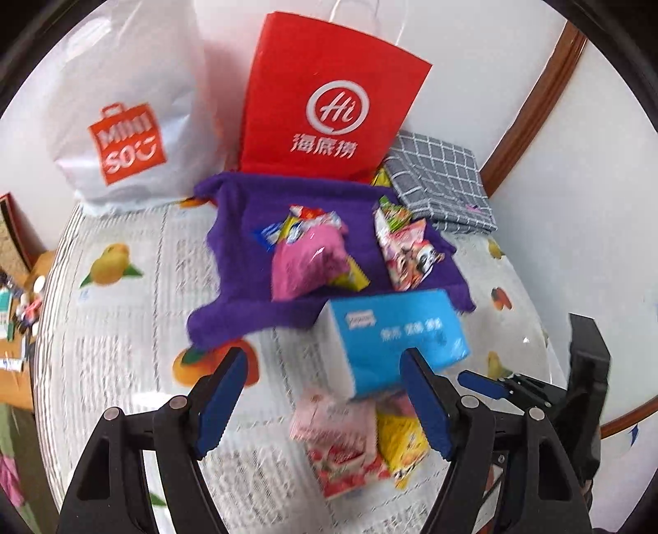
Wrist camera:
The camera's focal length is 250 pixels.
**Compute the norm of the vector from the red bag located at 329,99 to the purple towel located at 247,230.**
204 mm

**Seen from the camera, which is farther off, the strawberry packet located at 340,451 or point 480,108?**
Point 480,108

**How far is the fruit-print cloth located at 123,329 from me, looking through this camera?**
194 mm

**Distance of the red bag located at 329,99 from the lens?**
259 mm

